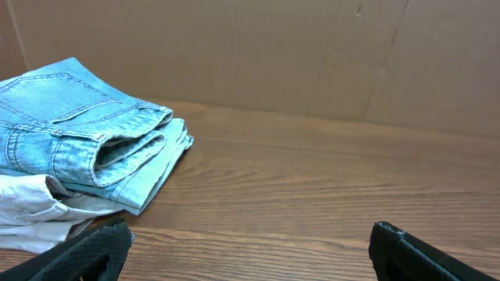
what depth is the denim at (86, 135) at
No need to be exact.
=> 25 cm
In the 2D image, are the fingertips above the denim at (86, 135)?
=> No
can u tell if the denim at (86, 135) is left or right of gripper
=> Left
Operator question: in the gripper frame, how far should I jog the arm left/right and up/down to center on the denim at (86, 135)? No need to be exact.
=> 17 cm to the left, then 3 cm down
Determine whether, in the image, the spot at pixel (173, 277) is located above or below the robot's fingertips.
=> Below
